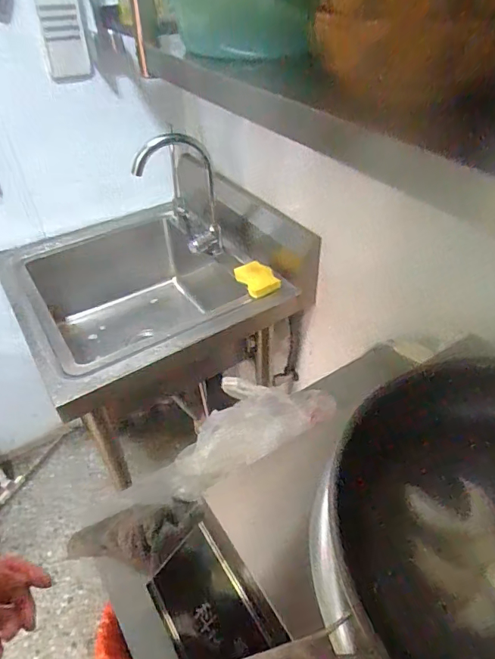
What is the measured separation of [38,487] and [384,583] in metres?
1.374

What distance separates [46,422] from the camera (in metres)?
1.501

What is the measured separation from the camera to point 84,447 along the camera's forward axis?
5.064ft

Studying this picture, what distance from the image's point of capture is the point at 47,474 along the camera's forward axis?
147.3 cm

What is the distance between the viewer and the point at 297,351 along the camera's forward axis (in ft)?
4.021

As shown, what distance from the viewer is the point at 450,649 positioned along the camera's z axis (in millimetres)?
336

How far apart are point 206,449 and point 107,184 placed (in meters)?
1.027

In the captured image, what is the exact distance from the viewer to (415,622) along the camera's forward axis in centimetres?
35.1

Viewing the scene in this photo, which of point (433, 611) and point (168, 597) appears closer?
point (433, 611)

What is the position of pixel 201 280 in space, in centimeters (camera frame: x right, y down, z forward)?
(-14.3, -15.3, 139.2)

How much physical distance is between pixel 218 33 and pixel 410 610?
2.293 feet

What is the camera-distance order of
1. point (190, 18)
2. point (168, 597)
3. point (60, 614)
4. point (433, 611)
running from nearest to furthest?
point (433, 611) < point (168, 597) < point (190, 18) < point (60, 614)

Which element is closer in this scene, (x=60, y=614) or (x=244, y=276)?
(x=244, y=276)

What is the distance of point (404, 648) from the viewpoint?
342 mm

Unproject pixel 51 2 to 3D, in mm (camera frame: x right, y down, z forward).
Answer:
(-383, -638, 867)

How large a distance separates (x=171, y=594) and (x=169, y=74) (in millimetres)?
786

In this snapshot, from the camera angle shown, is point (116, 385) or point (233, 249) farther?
point (233, 249)

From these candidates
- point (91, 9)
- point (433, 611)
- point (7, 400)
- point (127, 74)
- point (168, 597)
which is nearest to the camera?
point (433, 611)

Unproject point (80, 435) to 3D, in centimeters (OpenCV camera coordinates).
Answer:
(-58.6, 37.4, 156.2)

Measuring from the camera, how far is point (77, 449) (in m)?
1.534

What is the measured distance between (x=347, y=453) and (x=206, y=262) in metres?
0.995

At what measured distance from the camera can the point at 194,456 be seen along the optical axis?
1.867 ft

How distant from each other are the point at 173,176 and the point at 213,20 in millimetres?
647
